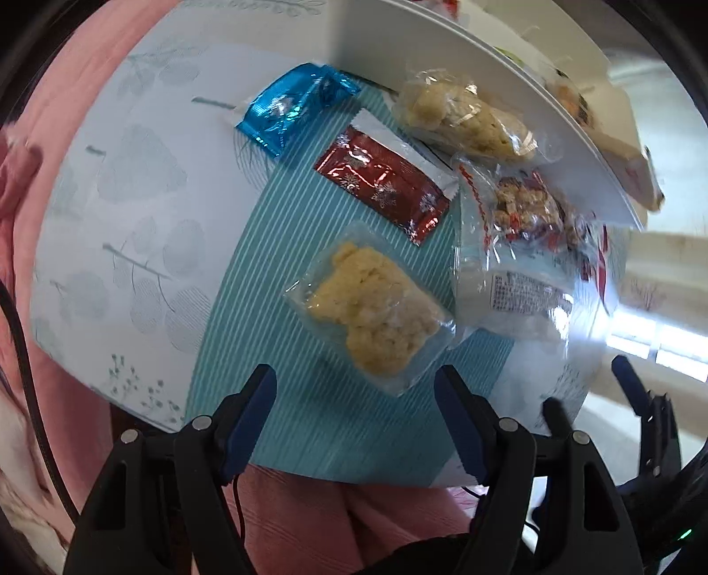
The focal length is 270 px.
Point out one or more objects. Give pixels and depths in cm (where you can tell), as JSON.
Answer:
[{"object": "teal striped mat", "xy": [311, 420], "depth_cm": 18.8}, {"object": "white bin", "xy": [487, 67]}, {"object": "red foil pack", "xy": [381, 186], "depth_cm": 16.6}, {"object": "blue foil pack", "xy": [292, 106], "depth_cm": 13.6}, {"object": "leaf-printed table", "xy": [111, 266]}]

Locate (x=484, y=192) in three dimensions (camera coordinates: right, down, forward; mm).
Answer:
(88, -72, 158)

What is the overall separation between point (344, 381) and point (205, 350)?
10.1 cm

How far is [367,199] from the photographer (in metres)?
0.168

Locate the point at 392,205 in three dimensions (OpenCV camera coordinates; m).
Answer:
(0.026, -0.062, 0.170)

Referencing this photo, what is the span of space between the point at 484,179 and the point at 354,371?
0.163m

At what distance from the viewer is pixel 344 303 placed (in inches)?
6.11

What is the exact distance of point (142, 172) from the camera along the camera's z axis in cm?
13.7

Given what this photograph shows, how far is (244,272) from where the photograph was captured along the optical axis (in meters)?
0.165

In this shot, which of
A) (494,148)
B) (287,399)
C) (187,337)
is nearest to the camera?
(494,148)

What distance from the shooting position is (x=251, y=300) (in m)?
0.168

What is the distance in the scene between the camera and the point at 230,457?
66 mm

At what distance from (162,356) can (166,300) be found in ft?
0.137

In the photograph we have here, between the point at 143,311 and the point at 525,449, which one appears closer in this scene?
the point at 525,449

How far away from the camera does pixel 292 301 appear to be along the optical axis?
174 millimetres

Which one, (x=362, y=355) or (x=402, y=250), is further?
(x=402, y=250)

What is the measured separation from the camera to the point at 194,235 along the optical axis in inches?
6.05

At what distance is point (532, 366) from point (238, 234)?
0.957ft
